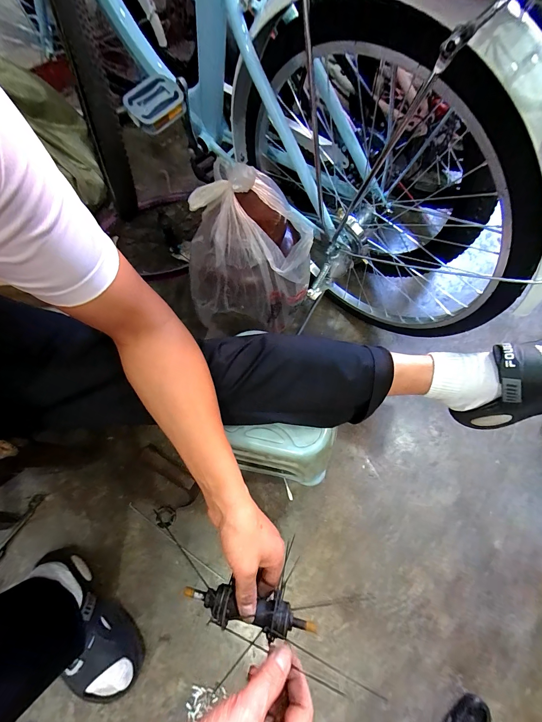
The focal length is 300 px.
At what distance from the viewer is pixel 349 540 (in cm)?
62.5

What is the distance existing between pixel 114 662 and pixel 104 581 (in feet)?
0.426

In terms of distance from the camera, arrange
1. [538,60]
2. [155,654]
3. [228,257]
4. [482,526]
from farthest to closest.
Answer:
1. [482,526]
2. [155,654]
3. [228,257]
4. [538,60]

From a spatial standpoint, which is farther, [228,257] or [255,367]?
[228,257]

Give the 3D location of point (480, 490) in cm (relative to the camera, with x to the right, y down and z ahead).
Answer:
(47.1, 29.3, 66.6)

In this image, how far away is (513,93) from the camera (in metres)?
0.275

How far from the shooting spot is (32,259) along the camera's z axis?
226 mm

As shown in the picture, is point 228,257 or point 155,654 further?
point 155,654

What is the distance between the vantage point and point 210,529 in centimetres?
62.3

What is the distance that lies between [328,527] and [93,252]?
2.129ft

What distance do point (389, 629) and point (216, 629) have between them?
1.104 ft

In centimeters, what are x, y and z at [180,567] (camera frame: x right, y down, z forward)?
(-18.5, 42.2, 60.3)

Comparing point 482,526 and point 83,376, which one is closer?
point 83,376

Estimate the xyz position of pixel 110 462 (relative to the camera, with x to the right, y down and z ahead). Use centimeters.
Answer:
(-36.9, 23.4, 67.9)

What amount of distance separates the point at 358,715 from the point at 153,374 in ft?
2.325

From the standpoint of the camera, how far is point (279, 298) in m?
0.590

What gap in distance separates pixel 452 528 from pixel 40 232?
2.721 ft

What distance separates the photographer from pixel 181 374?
0.344 m

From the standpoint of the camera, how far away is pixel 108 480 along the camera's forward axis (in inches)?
26.16

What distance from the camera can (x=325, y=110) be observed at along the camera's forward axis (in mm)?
498

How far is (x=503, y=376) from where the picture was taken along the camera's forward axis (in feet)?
1.319

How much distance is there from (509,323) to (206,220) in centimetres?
84.3

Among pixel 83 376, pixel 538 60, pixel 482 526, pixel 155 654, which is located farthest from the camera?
pixel 482 526
